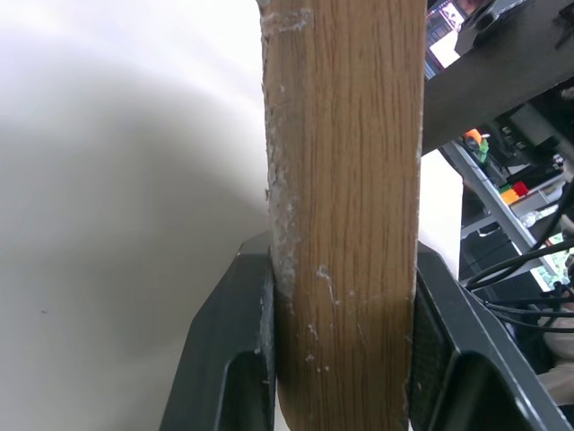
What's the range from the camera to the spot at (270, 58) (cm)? 6.0 cm
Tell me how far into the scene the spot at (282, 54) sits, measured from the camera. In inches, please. 2.3 in
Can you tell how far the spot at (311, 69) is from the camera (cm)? 5.7 cm
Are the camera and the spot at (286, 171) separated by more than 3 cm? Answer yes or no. Yes
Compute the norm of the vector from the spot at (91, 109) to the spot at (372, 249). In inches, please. 5.0 in
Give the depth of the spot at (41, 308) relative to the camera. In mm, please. 92 mm
